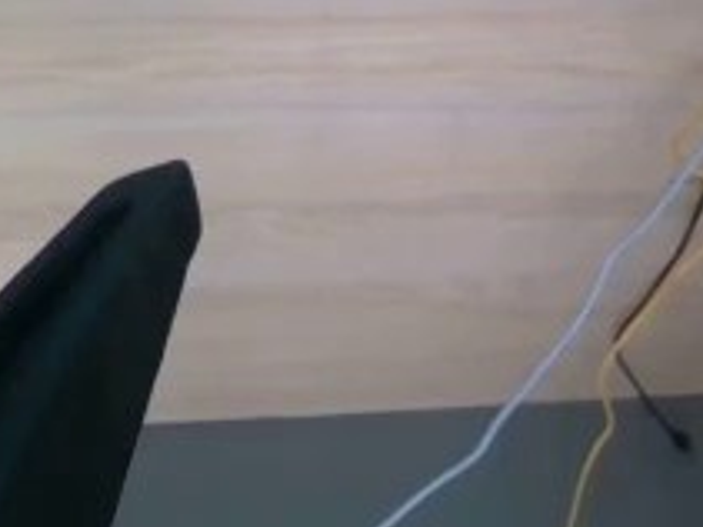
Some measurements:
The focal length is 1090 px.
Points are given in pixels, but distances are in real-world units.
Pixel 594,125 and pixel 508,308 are 245 mm apart.
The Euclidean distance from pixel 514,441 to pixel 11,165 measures 554 mm.
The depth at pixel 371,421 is 1172 mm.
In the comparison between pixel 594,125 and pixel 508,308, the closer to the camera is pixel 594,125.
